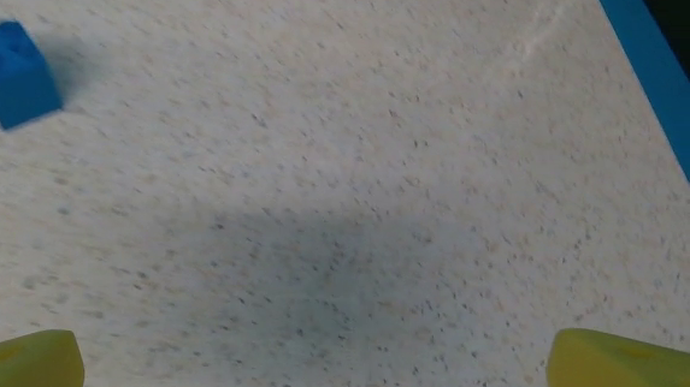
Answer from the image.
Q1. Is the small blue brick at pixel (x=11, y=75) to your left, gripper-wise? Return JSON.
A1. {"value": true}

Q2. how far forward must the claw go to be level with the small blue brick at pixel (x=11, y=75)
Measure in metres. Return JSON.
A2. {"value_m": 0.147}

